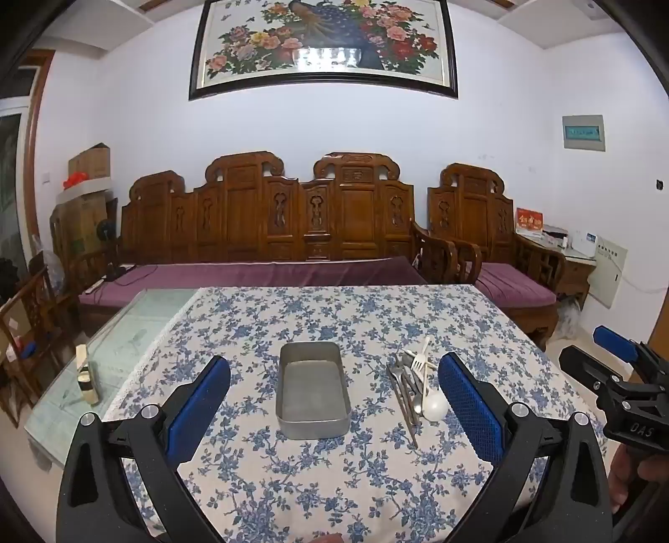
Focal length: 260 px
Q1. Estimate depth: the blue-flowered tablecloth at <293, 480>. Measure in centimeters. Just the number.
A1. 29.6

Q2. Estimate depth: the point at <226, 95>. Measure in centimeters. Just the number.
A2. 123.1

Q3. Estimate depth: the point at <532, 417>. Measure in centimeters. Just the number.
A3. 5.6

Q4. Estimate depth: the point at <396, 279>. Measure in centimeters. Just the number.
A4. 124.5

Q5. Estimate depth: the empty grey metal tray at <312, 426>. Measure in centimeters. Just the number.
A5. 35.2

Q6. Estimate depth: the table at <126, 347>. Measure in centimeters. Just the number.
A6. 53.4

